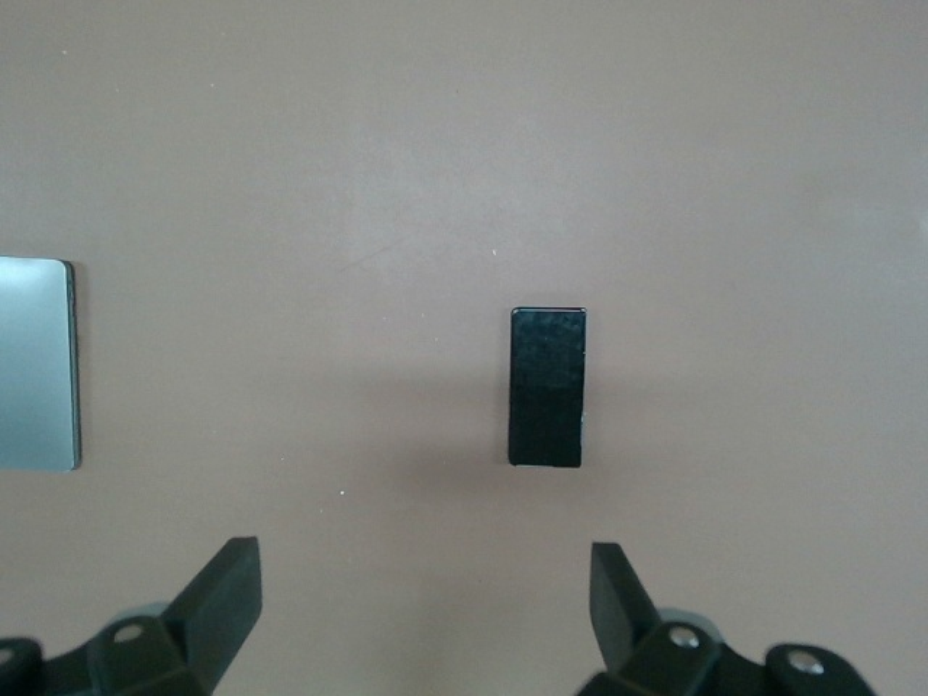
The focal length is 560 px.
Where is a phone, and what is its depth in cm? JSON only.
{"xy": [548, 334], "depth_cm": 54.0}
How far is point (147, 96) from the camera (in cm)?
52.4
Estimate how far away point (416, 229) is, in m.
0.537
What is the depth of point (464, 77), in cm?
51.9
